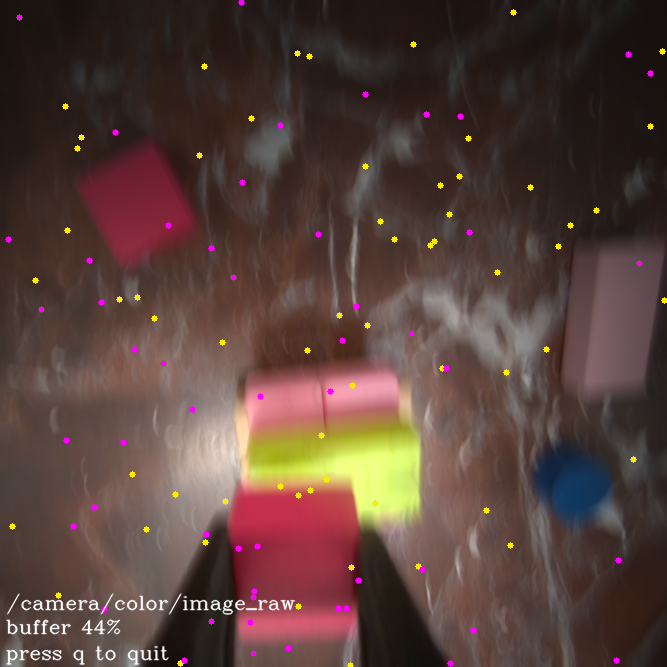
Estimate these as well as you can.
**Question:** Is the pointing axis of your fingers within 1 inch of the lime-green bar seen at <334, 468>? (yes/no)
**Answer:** yes

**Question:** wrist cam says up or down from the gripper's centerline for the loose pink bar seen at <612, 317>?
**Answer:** Up from the camera's view.

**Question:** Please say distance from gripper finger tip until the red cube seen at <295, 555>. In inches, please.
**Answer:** roughly 0.4 inches

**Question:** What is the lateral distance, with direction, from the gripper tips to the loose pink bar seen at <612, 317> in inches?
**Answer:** That's 5.2 inches right.

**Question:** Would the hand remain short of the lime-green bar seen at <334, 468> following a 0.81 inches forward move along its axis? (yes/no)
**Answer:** yes

